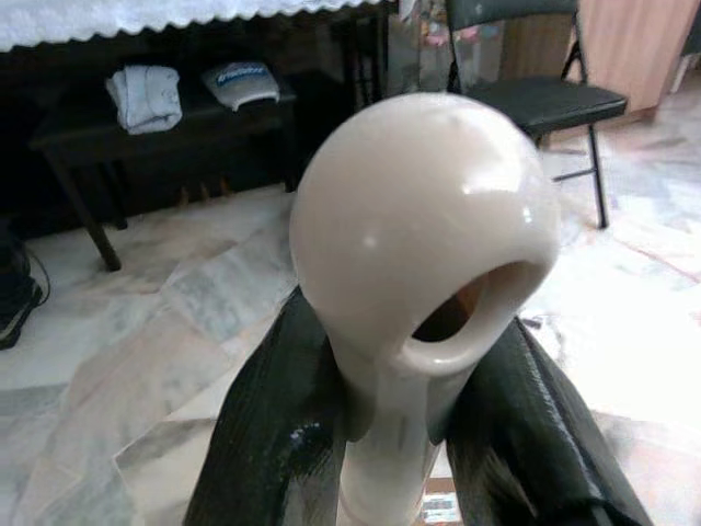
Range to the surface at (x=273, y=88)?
About 119.1 centimetres.
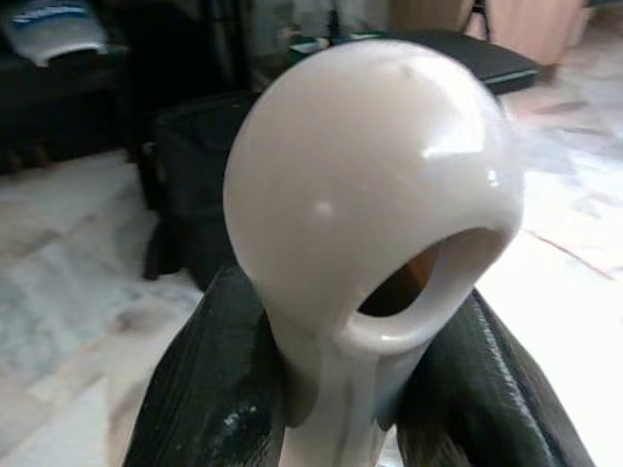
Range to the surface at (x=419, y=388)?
About 7.3 centimetres.
